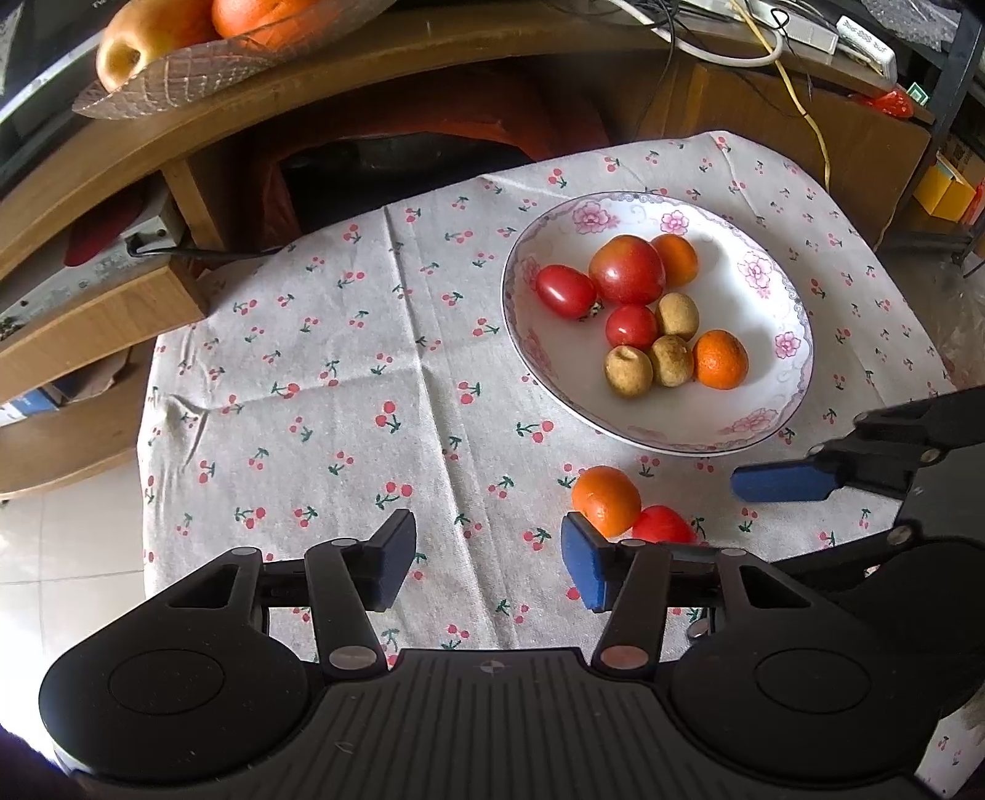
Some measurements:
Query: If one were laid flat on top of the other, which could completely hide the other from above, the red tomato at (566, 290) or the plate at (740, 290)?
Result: the plate
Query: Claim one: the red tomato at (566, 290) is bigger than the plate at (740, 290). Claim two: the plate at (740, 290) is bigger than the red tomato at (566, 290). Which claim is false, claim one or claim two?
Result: claim one
